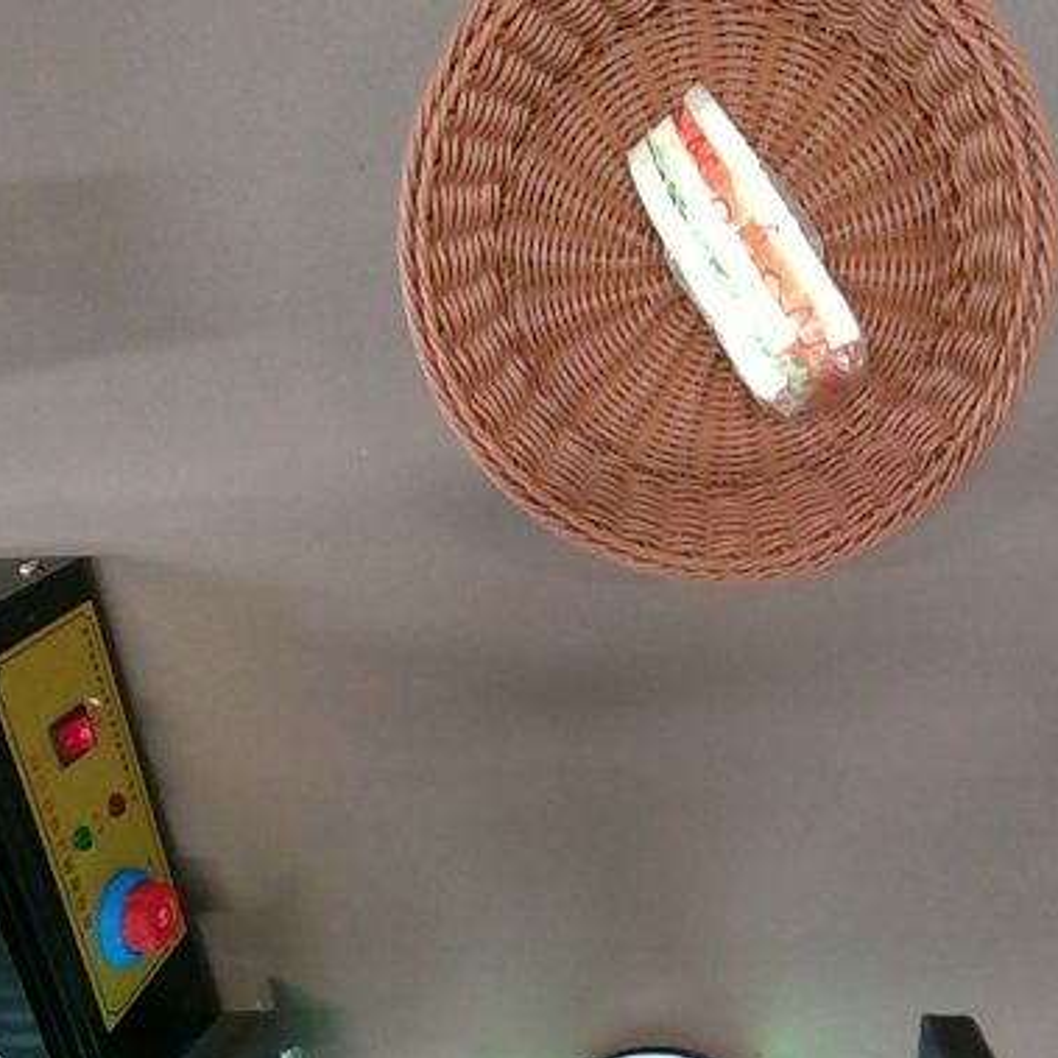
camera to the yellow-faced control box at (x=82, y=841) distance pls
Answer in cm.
60 cm.
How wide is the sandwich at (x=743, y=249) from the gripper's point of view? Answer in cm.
Around 5 cm across.
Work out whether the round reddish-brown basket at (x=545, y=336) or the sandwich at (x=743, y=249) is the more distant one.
The round reddish-brown basket is further.
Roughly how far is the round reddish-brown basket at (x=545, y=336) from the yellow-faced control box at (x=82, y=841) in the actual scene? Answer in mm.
approx 376 mm
